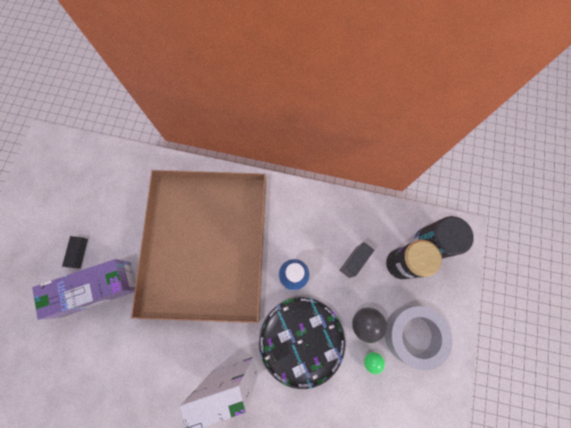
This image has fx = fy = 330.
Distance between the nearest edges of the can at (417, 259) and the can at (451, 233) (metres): 0.010
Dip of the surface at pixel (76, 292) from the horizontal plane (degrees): 0
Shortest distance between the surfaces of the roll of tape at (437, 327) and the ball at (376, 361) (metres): 0.023
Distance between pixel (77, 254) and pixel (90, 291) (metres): 0.108
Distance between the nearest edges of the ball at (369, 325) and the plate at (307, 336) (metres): 0.018
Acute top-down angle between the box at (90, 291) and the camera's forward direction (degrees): 69
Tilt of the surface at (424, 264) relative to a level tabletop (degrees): 0
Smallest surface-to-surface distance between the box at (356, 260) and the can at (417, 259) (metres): 0.043
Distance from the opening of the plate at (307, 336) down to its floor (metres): 0.015
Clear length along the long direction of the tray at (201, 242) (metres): 0.304
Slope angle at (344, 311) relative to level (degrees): 0
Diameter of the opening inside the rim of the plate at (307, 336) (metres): 0.163
